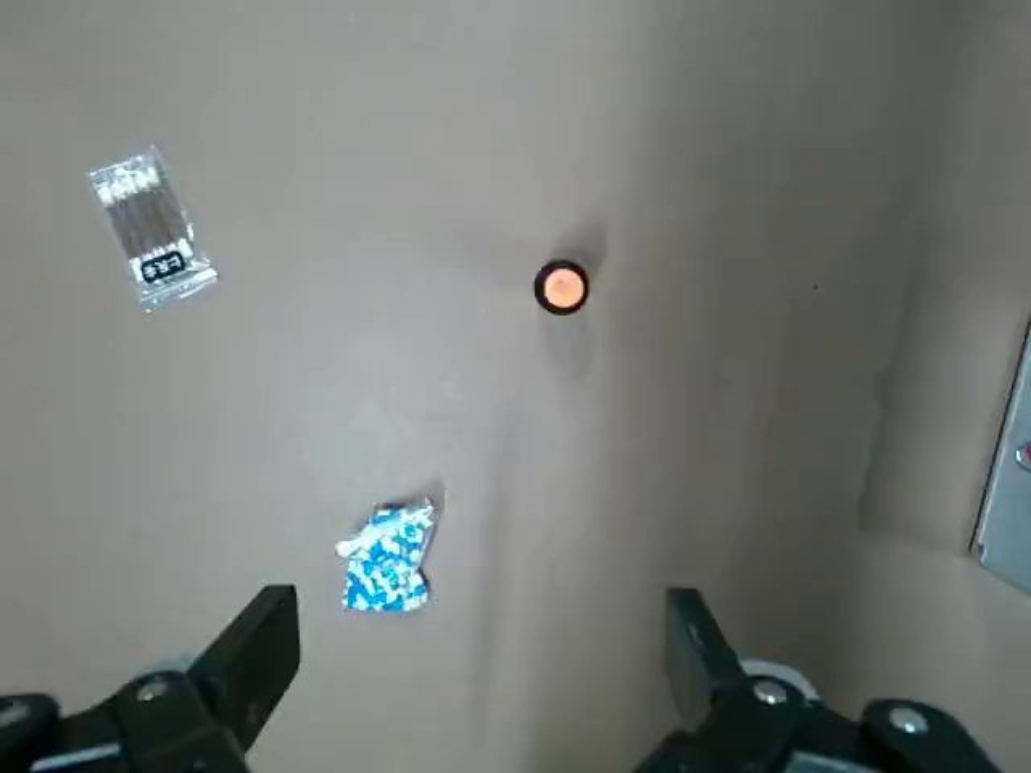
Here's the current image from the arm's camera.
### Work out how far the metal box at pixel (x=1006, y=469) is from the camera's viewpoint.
57.5 centimetres

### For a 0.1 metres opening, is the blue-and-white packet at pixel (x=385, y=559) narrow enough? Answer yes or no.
Yes

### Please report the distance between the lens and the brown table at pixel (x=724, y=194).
55.2 centimetres

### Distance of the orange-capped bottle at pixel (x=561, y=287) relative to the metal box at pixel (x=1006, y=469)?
45.7 centimetres

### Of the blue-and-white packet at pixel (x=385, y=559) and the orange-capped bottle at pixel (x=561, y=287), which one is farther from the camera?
The blue-and-white packet

